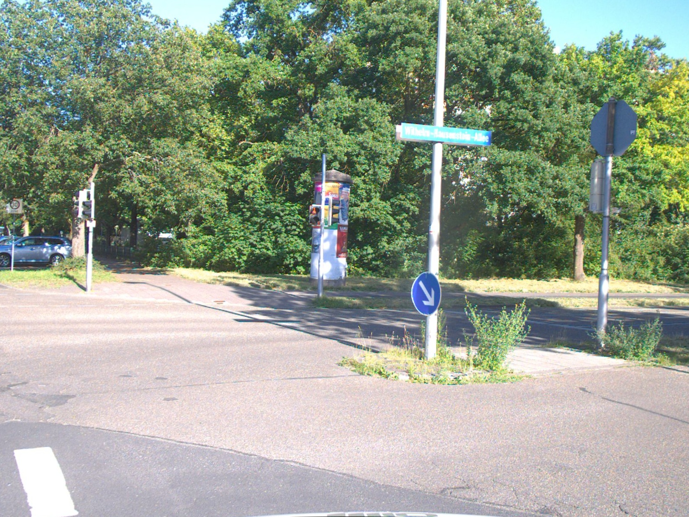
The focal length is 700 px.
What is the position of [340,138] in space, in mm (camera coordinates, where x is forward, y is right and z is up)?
(30945, -172, 5117)

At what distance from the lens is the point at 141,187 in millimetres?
26238

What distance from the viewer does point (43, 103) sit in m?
27.8

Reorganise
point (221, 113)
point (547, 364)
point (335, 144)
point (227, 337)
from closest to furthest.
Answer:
point (547, 364), point (227, 337), point (335, 144), point (221, 113)

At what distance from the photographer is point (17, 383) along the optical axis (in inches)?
291

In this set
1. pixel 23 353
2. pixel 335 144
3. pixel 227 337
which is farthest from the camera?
pixel 335 144

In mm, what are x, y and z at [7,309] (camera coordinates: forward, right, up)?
(15399, -7456, -1074)

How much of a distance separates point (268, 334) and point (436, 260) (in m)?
22.7

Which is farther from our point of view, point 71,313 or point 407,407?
point 71,313

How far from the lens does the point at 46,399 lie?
22.4 feet

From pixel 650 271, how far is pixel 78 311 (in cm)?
3977

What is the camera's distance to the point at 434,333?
14147mm

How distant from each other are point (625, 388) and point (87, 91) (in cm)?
2066

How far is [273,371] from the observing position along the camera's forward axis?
877cm

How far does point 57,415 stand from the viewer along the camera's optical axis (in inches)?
242

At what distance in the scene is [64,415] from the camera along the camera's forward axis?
20.5 ft

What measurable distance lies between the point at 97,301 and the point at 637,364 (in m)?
13.7

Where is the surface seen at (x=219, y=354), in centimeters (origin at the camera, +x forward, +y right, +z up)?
(982, -177, -129)

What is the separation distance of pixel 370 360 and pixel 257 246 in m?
24.3

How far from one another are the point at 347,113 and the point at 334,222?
13.9 metres

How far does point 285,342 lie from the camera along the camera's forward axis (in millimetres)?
11445

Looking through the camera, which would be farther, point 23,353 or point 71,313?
point 71,313

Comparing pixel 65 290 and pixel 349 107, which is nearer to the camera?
pixel 65 290
